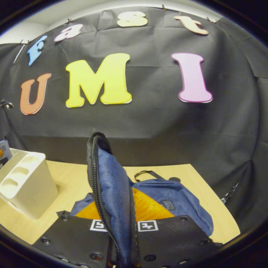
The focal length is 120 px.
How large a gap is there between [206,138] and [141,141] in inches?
13.65

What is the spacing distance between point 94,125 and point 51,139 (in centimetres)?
29.7

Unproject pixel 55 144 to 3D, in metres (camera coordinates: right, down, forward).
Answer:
(-0.454, 0.068, 0.585)

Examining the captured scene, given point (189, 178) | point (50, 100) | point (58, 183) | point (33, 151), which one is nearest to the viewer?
point (58, 183)

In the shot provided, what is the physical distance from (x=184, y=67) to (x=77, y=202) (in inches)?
30.17

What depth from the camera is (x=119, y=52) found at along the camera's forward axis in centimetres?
47.8

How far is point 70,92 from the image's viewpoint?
536 millimetres

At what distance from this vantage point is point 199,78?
1.422 feet

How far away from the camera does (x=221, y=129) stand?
20.05 inches

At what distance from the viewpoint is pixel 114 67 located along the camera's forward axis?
1.630ft

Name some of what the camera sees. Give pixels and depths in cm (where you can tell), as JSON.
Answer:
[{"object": "light wooden table", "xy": [65, 175], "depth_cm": 49.3}, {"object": "bookshelf", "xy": [26, 184]}, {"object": "schoolbag", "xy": [174, 201]}]

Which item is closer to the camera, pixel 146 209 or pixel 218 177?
pixel 146 209

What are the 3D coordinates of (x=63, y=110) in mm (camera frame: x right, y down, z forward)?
(-379, -145, 555)

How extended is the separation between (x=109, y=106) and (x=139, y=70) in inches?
9.90

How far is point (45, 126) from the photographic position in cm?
56.4

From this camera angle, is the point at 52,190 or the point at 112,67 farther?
the point at 112,67

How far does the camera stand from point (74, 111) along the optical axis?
1.823 feet

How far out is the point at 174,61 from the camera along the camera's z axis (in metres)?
0.457
